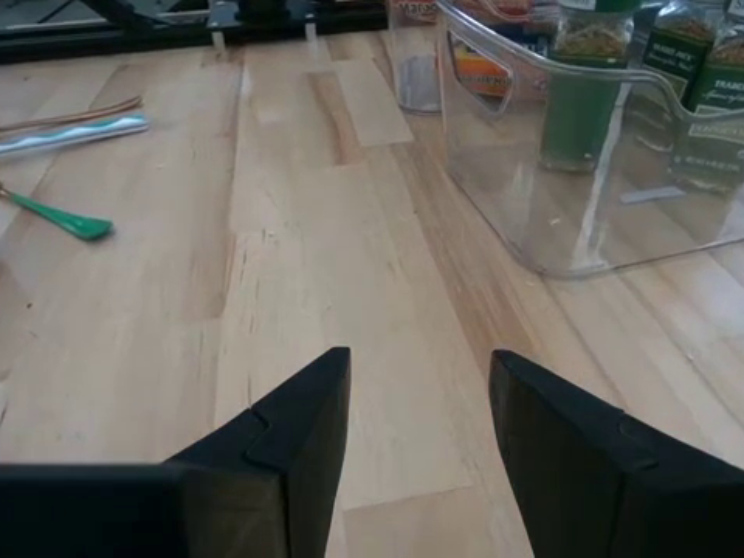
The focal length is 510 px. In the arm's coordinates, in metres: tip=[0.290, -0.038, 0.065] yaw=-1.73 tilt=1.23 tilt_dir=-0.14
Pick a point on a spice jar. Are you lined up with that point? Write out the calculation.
Spice jar: pixel (594, 31)
Going straight down, the gripper lands at: (424, 529)
Gap right in the image ≈ 0.091 m
Gap up in the image ≈ 0.189 m
Image right, in the arm's axes = (cos(yaw), sin(yaw)) = (cos(-1.73), sin(-1.73)) = (-0.159, -0.987)
Image up, in the arm's axes = (-sin(yaw), cos(yaw)) = (0.987, -0.159)
Move = gap right * image right + gap up * image up = 0.091 * (-0.159, -0.987) + 0.189 * (0.987, -0.159) = (0.172, -0.120) m
Target = tip + move = (0.290, -0.038) + (0.172, -0.120) = (0.462, -0.158) m
Distance to move = sqrt(0.172^2 + (-0.120)^2) = 0.210 m
Lined up (within 0.02 m)? 0.210 >= 0.02, so no
